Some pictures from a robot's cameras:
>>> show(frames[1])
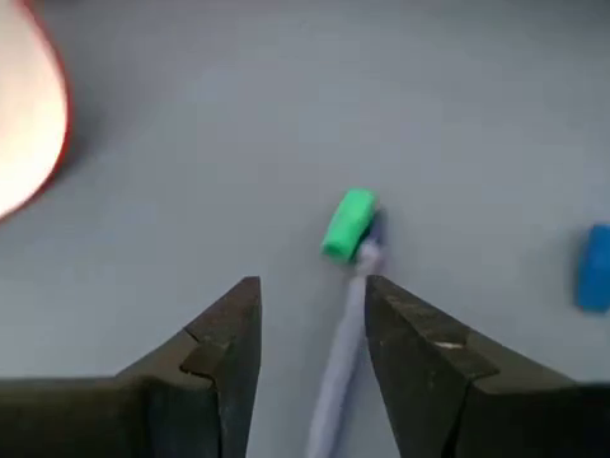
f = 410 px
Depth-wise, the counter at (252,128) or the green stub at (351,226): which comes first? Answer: The green stub.
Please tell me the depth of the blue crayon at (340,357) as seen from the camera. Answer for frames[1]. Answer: 129 millimeters.
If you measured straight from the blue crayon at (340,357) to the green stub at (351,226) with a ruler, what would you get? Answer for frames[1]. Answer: 41 millimeters.
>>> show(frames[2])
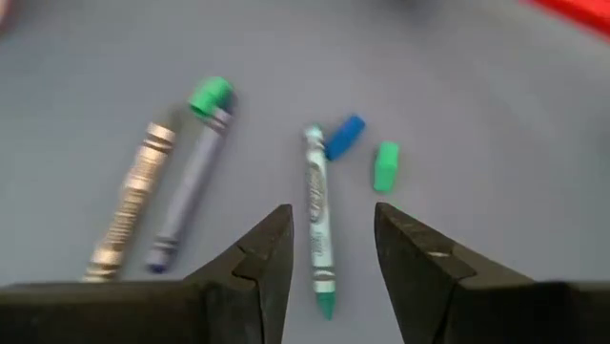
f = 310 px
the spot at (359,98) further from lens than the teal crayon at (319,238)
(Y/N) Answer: Y.
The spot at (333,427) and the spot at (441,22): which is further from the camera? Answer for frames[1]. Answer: The spot at (441,22).
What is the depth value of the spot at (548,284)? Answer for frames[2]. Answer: 39 millimeters.
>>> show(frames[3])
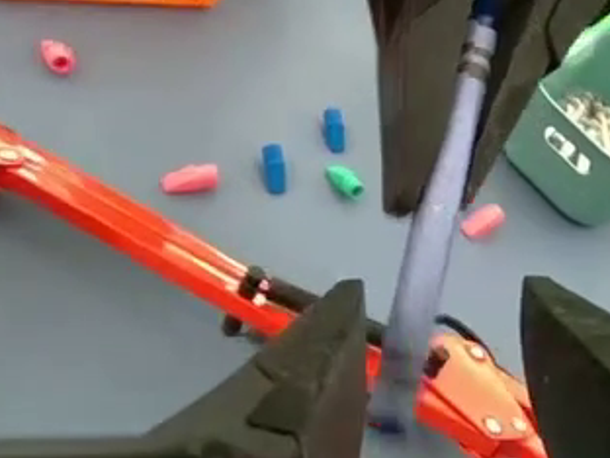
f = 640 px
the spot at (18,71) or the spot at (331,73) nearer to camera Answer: The spot at (18,71).
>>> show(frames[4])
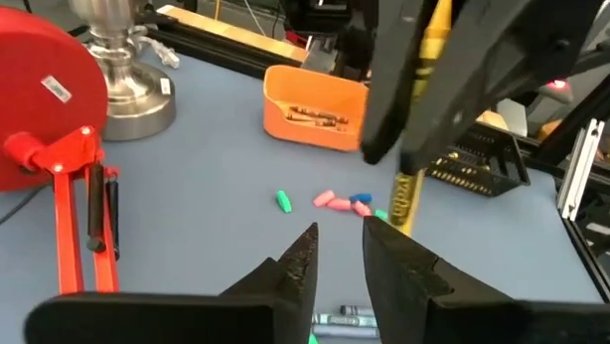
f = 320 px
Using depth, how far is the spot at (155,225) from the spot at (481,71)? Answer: 292 millimeters.
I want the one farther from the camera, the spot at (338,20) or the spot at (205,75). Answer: The spot at (205,75).
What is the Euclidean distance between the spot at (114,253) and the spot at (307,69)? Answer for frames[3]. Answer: 174 millimeters.
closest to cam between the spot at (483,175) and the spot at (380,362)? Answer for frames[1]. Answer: The spot at (380,362).
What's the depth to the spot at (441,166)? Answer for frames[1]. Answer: 138 millimeters.
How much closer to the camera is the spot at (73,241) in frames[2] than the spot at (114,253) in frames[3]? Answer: 140 millimeters.
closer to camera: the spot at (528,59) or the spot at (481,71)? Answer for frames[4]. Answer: The spot at (481,71).
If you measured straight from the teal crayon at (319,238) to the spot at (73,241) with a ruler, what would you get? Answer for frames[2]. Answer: 113 millimeters.
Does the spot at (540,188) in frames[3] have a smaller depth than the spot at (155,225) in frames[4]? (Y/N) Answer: N.
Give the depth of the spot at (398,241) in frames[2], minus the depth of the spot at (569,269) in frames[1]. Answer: -43 millimeters.
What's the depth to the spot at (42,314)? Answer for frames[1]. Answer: 149 millimeters.
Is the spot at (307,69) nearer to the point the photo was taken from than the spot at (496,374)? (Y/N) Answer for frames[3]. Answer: N.
